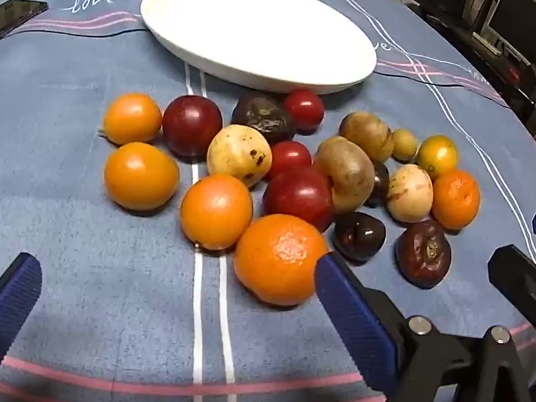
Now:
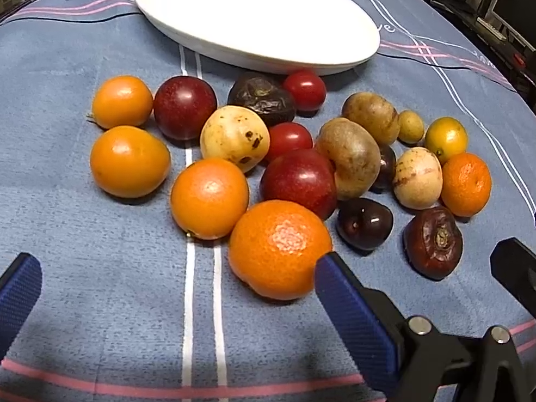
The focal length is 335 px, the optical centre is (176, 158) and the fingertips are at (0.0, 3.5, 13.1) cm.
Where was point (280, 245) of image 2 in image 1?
[283, 255]
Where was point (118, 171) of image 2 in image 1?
[131, 185]
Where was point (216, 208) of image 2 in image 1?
[223, 221]
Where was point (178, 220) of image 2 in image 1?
[187, 231]
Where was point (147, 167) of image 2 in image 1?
[158, 182]
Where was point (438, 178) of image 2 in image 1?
[429, 194]
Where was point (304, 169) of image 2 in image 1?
[304, 185]
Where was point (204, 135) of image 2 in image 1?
[211, 153]
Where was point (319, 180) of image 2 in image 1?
[317, 196]
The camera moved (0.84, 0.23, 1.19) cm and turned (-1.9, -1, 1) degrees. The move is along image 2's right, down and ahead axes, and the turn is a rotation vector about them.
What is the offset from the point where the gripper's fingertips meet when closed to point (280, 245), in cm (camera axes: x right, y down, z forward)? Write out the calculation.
Match in image 1: (283, 255)
Lens distortion: too large to triangulate
Depth by eye ≈ 12.2 cm
Right of the camera ≈ 4.0 cm
Down from the camera ≈ 3.4 cm
Offset = (right, down, depth) - fingertips = (4.0, 3.4, 12.2) - (0.0, 3.5, 13.1) = (4.0, -0.1, -0.9) cm
Would the fingertips close on that exact spot? maybe
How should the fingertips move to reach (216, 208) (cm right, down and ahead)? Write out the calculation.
Match in image 1: (223, 221)
Lens distortion: small
With the camera's turn undone = (223, 221) rotated by (1.9, 1, -1) degrees = (230, 209)
Parallax in x = 230 - 216 = 14 px
Pixels from centre = 230 - 176 = 54 px
Depth = (focal length * move right - pixels from centre * move ahead) / parallax = (335 * 0.84 - 54 * 1.19) / 14 = (281.4 - 64.26) / 14 = 217.14 / 14 = 15.5 cm
Right of the camera = (x - centre x) * depth / focal length = (216 - 176) * 15.5 / 335 = 1.9 cm
Down from the camera = (y - centre y) * depth / focal length = (208 - 158) * 15.5 / 335 = 2.3 cm
Offset = (right, down, depth) - fingertips = (1.9, 2.3, 15.5) - (0.0, 3.5, 13.1) = (1.9, -1.2, 2.4) cm
Would the fingertips close on that exact spot? no
